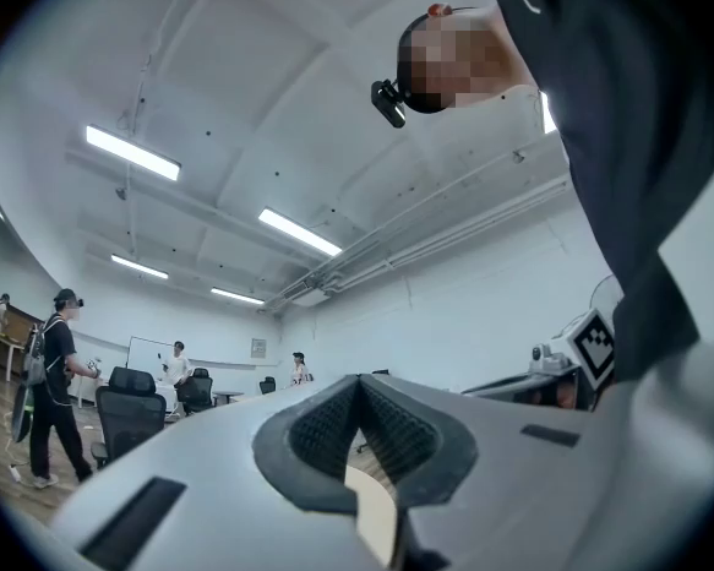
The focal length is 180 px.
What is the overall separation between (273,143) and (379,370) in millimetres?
3969

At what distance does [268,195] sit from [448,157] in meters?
2.923

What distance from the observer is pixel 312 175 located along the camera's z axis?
2500 millimetres

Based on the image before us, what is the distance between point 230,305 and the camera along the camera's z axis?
4864mm

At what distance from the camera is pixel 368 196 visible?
2978mm

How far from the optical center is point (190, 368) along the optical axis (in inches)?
138.26

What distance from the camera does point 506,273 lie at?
7.930ft

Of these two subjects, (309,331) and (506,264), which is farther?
(309,331)

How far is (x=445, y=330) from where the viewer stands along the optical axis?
2.818 metres

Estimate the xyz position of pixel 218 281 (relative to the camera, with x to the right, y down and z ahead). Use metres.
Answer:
(-3.314, -0.100, 3.825)

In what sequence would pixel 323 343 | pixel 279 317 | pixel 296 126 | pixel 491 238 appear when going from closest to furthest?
pixel 296 126
pixel 491 238
pixel 323 343
pixel 279 317

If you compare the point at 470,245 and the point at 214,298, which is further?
the point at 214,298

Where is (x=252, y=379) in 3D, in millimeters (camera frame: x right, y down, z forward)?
(-3043, 2756, 4665)

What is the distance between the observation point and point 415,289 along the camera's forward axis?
332.6cm

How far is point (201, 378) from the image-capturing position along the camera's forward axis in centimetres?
297.6

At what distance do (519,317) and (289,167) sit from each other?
157.07 inches

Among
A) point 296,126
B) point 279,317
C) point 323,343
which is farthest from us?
point 279,317

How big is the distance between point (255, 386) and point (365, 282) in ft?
14.522

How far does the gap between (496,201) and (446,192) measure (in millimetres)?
924

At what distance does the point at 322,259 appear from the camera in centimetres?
396.1

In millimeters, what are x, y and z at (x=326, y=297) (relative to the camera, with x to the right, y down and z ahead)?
(-732, 281, 4375)

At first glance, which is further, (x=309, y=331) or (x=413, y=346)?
(x=309, y=331)

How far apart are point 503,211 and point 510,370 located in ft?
7.454
